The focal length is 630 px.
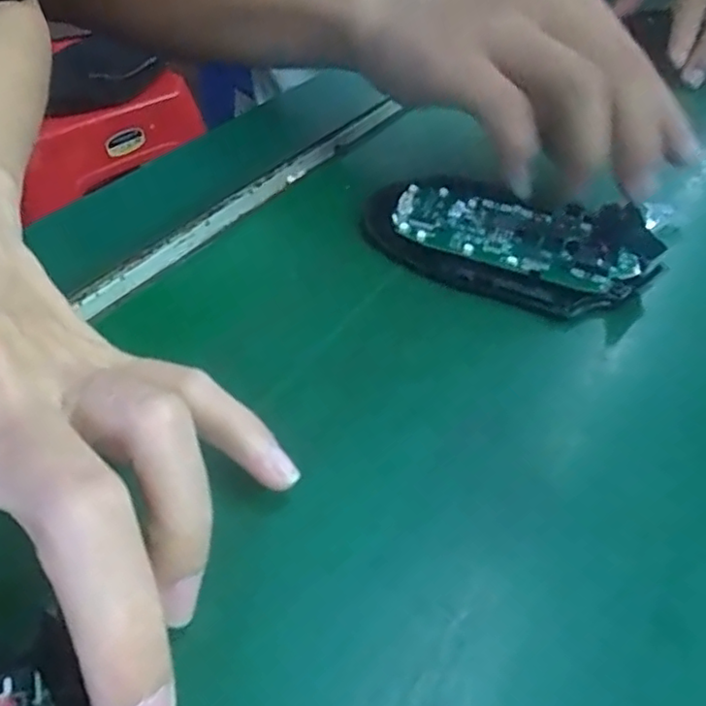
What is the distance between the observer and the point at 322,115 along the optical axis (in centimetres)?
33.5

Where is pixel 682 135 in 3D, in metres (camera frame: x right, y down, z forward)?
(0.121, -0.080, 0.230)

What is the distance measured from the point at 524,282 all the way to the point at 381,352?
111 millimetres

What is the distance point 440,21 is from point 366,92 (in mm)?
59

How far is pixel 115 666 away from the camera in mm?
111

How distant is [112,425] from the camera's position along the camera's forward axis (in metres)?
0.134

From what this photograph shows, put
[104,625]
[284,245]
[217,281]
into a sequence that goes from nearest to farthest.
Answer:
[104,625] → [284,245] → [217,281]

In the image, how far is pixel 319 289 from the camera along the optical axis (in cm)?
35.8

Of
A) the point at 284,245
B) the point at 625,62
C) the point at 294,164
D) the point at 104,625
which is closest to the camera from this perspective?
the point at 104,625

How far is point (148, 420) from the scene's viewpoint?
0.430ft

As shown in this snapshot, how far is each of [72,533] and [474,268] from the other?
0.579ft

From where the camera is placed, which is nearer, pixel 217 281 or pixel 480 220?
pixel 480 220

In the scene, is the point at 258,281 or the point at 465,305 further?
the point at 258,281

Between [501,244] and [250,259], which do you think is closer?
[501,244]

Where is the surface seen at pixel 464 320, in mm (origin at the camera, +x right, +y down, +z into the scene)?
(46, -14, 261)

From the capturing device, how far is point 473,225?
256mm

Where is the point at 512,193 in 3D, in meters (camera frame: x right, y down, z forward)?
(0.065, -0.065, 0.257)

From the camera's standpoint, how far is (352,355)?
1.160ft

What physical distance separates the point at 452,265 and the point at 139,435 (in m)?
0.151

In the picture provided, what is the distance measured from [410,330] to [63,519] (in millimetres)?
209

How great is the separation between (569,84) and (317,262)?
0.570ft

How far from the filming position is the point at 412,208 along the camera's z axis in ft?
0.859

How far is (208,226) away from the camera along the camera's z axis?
0.256 m
